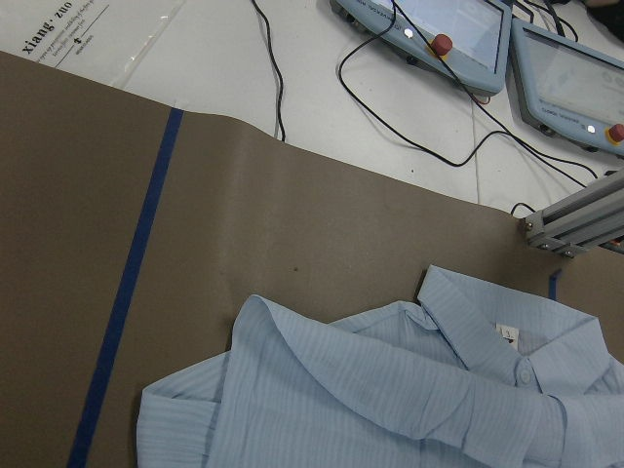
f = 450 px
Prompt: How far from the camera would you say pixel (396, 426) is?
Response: 34.9 centimeters.

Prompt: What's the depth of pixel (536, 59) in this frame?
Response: 75.9 centimeters.

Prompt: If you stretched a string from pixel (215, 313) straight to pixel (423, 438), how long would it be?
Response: 18.9 centimeters.

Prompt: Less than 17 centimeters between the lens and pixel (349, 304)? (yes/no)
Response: No.

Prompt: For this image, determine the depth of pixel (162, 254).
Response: 33.0 centimeters.

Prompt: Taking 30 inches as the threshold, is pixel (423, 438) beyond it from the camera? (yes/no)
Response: No.

